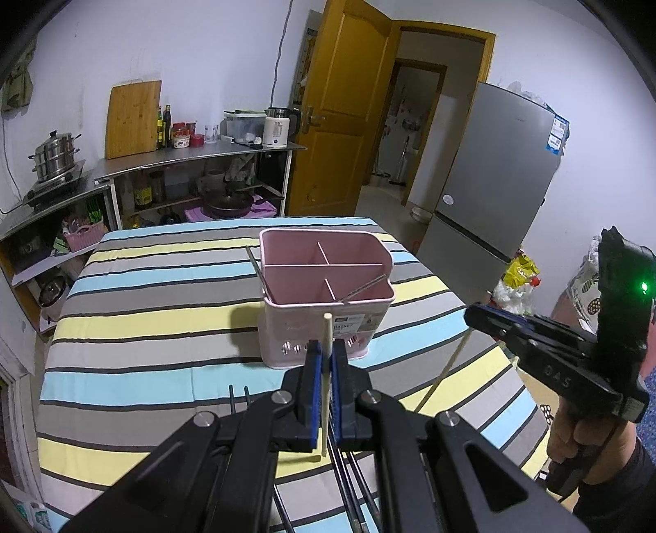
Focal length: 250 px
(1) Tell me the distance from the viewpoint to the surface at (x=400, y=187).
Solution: 3595 mm
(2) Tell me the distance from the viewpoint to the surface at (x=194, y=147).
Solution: 1120 mm
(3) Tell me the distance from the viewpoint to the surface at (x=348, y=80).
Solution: 1333 mm
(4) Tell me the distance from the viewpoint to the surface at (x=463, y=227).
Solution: 1107 mm
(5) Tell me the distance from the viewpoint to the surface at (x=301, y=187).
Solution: 1683 mm
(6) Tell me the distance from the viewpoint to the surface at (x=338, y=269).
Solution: 285 mm
